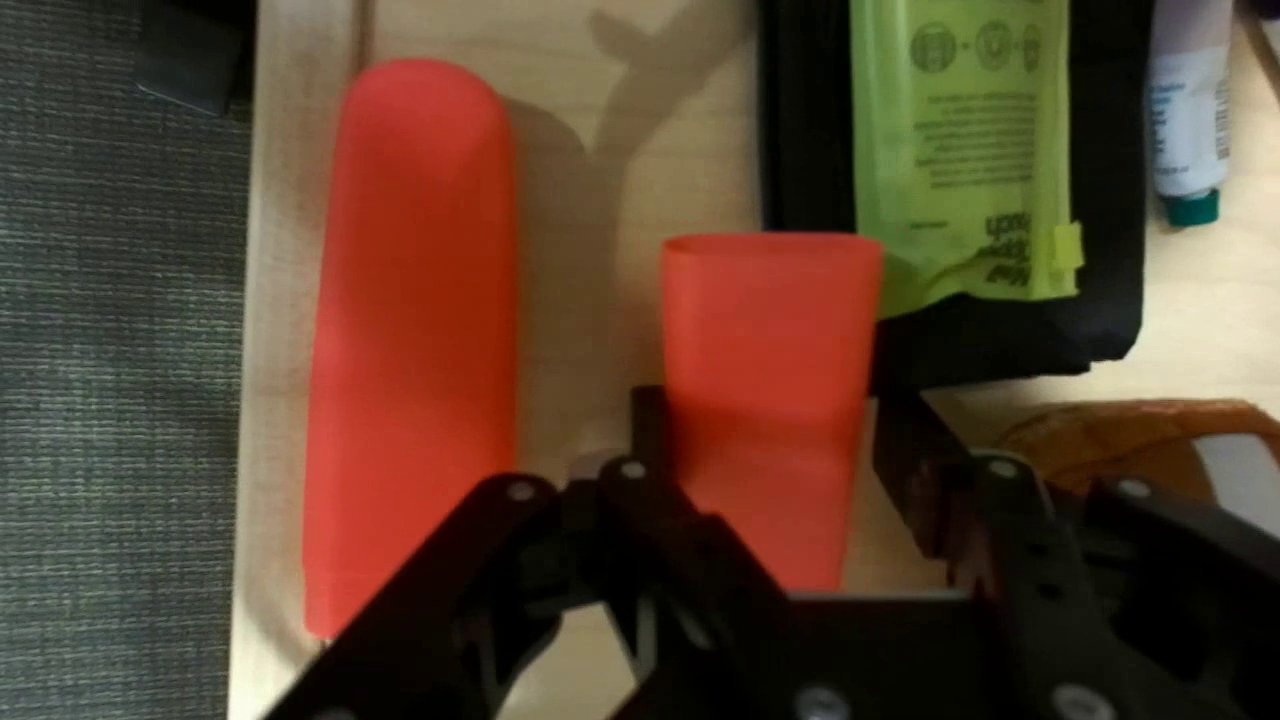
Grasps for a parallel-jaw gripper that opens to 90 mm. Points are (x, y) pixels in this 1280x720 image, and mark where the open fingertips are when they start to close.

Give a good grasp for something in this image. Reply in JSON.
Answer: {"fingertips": [[258, 342], [567, 366]]}

